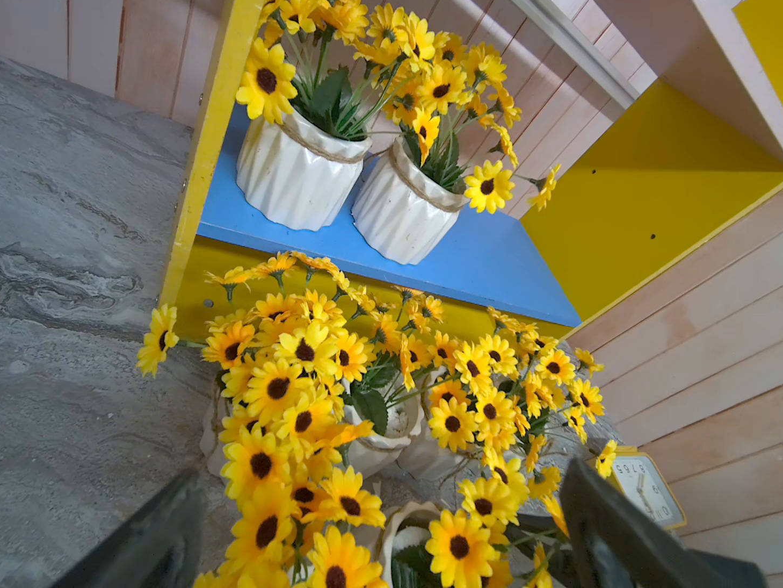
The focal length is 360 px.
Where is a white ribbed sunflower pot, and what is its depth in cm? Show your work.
Location: (301, 167)
Edge pixels: (240, 150), (350, 191)
Size in the image = √((350 − 240)² + (191 − 150)²) = 117 px
True size ≈ 8.6 cm
Depth = focal length × true size ÷ size in the image = 360 × 8.6 ÷ 117 = 26.5 cm
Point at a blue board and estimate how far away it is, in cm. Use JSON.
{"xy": [486, 266], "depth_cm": 43.8}
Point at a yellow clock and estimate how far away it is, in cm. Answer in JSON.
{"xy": [637, 479], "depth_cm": 54.1}
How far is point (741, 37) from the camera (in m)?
0.232
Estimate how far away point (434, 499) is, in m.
0.374
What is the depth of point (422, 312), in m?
0.373
